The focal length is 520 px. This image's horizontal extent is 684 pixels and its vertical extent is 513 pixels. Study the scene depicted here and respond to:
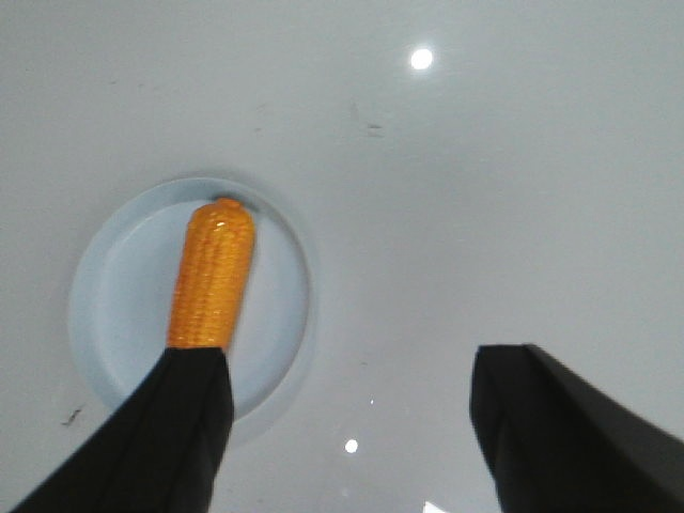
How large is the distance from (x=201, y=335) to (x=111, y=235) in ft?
0.399

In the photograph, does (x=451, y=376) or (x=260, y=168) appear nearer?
(x=451, y=376)

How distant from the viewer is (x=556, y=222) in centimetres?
36.8

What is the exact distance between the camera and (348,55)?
407 millimetres

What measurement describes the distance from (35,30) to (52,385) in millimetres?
294

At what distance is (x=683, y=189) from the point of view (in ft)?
1.181

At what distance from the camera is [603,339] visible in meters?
0.353

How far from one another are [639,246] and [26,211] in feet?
1.508

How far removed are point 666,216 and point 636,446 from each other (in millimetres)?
338

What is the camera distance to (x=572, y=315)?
357 mm

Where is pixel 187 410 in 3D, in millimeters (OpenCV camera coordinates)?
(-26, 29, 91)

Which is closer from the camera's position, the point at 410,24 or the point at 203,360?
the point at 203,360

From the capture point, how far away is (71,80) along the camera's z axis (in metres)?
0.438

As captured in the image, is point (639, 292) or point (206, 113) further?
point (206, 113)

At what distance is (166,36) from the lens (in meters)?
0.431

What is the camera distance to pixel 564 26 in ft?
1.271

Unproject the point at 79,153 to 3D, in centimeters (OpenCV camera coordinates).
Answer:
(-20.8, -7.3, 42.7)
